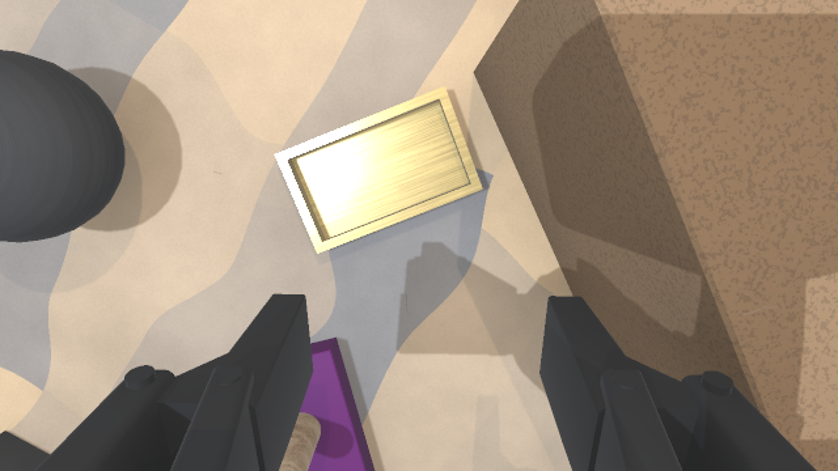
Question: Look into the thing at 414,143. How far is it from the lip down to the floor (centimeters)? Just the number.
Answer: 0.8

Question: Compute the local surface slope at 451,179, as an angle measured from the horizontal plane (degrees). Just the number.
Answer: 1

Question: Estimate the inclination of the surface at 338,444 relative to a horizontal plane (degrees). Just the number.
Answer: 0

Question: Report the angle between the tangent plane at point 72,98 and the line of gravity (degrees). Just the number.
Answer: 13

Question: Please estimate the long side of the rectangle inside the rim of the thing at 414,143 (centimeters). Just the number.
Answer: 6.6

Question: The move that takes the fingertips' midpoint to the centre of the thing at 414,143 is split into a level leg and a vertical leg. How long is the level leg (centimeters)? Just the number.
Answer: 4.1

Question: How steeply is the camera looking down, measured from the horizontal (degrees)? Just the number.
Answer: 81

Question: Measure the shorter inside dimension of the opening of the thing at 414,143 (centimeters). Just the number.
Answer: 3.6

